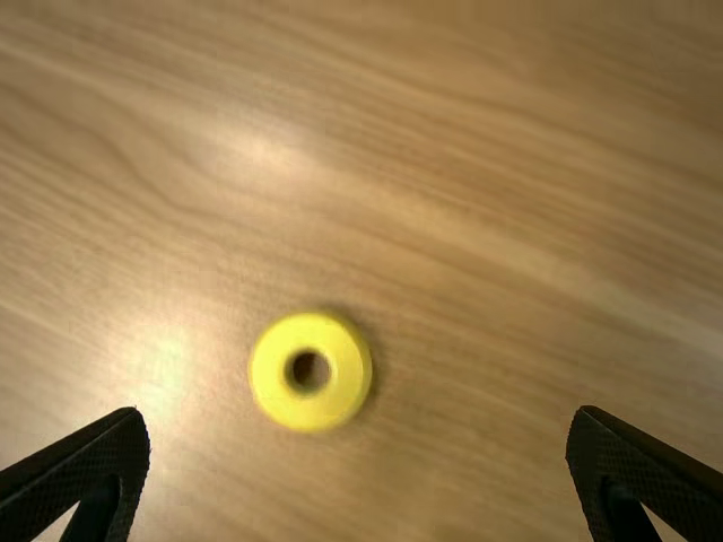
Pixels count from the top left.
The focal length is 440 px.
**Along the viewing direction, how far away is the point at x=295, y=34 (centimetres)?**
20.7

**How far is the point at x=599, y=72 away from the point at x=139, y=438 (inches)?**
9.1

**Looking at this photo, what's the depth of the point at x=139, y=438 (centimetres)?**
9.3

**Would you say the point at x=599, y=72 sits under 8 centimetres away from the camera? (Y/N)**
N

